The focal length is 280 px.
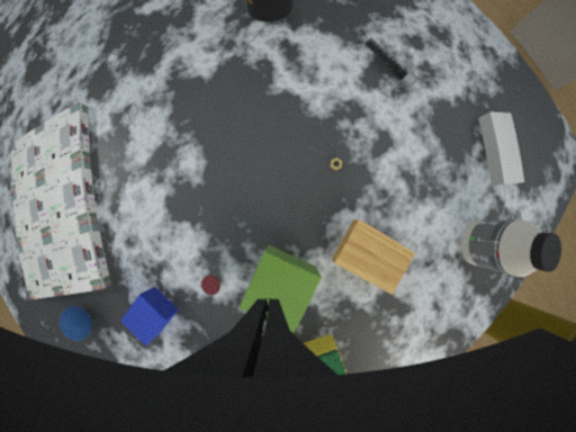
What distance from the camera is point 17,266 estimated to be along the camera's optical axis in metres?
0.256

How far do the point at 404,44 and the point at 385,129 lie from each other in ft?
0.367

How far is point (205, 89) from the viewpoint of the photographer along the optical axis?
9.95 inches

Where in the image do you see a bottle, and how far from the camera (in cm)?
(510, 246), 17.4 cm

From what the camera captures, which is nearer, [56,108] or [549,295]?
[56,108]

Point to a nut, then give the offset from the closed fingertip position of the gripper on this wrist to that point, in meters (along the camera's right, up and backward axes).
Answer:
[339, 162], offset (0.058, 0.100, -0.089)

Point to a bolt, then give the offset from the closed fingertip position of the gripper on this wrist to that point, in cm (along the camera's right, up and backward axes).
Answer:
(392,64), offset (11.5, 20.3, -8.0)

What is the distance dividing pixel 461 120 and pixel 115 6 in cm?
46.3

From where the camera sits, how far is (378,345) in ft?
0.822

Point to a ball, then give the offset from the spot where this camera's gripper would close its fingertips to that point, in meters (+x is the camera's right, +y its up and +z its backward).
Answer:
(75,323), offset (-0.213, -0.062, -0.063)

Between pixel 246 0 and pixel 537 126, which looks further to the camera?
pixel 537 126

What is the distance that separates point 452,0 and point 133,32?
41.5 centimetres

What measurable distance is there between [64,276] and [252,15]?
0.350 metres

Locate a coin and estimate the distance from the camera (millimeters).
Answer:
(210, 285), 250 millimeters

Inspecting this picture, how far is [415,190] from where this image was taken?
25.0 cm

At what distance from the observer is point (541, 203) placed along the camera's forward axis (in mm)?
248

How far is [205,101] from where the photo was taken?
253mm

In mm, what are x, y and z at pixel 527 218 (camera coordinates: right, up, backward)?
(285, -3, -248)

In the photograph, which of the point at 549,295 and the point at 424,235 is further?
the point at 549,295

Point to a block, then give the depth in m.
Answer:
(284, 284), 0.204 m

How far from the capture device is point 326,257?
25.1cm

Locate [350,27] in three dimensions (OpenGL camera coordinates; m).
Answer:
(0.068, 0.204, -0.251)

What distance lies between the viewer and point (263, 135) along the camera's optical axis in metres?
0.252
